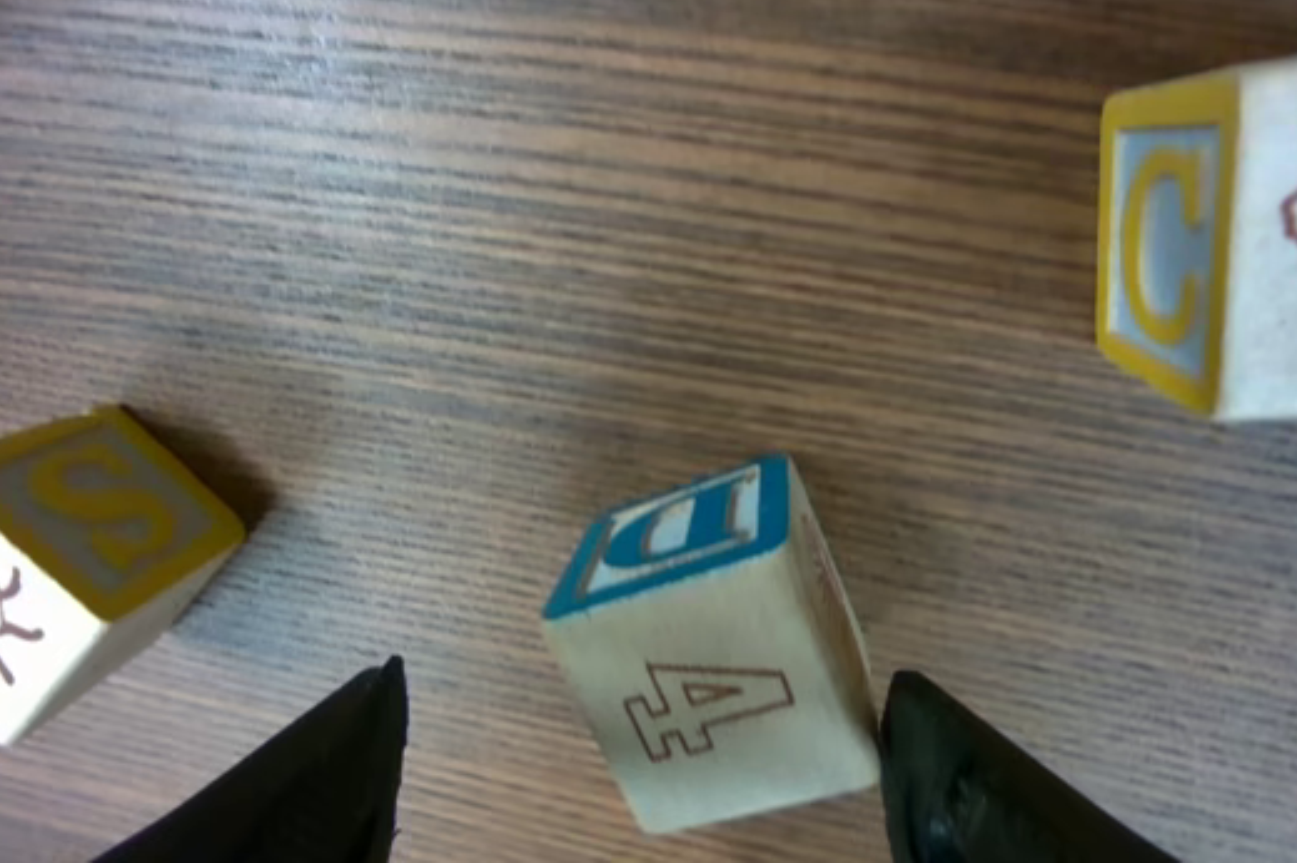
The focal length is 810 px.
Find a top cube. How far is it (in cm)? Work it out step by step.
Location: (1275, 160)
Edges: (1273, 63), (1273, 417)
Apparent size = 417 - 63 = 354 px
True size ≈ 3.1 cm
Depth = focal length * true size / apparent size = 810 * 3.1 / 354 = 7.1 cm
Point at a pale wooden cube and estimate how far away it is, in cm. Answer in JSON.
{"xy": [61, 539], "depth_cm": 10.6}
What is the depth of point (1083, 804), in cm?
6.3
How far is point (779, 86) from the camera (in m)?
0.104
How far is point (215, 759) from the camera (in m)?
0.147
